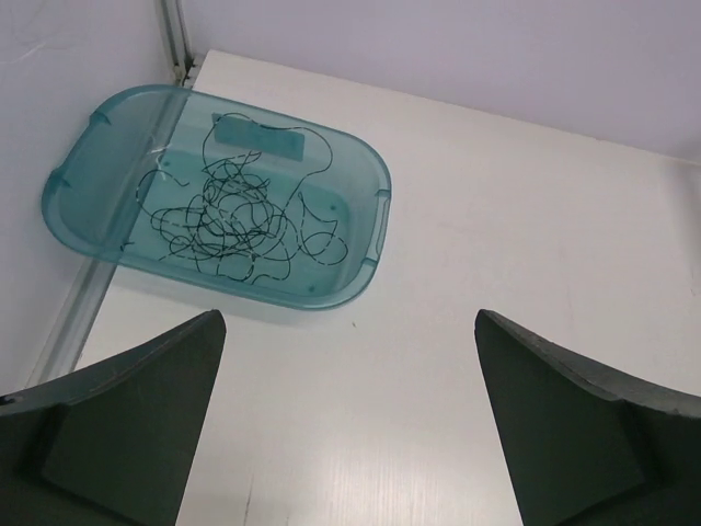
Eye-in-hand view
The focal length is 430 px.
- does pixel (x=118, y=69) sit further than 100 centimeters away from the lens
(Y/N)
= N
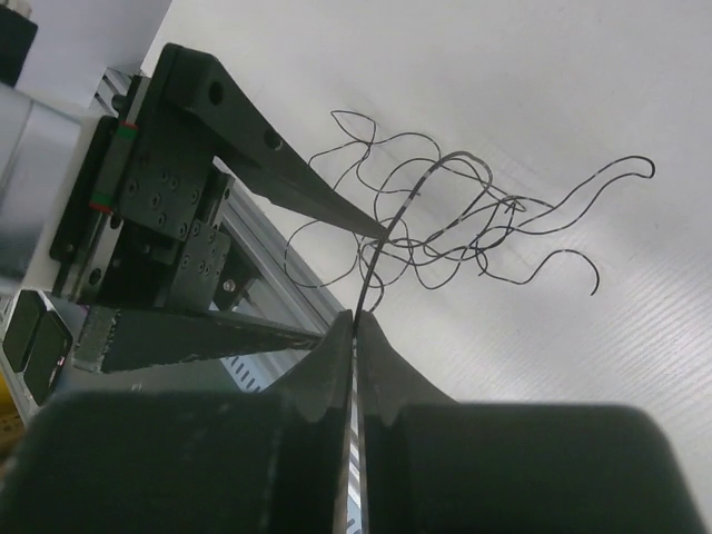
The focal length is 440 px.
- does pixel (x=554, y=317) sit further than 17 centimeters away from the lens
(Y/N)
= Y
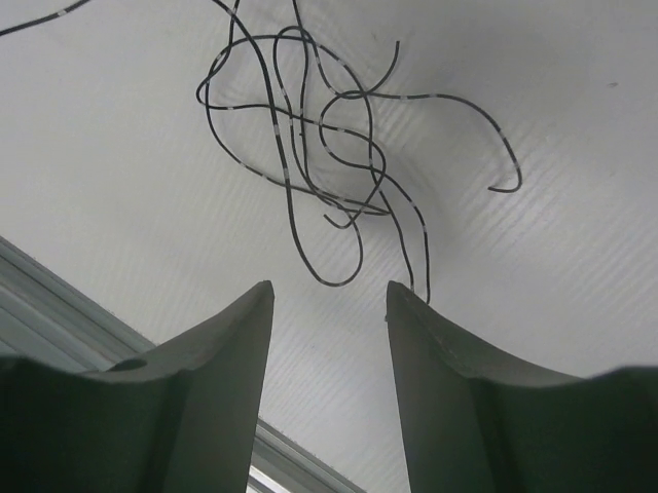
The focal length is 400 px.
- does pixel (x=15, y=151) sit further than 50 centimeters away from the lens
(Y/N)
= N
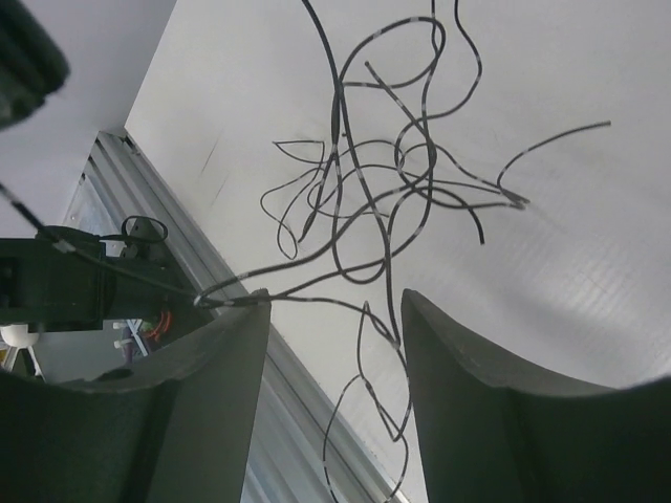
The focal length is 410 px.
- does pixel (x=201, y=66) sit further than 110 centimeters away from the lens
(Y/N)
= N
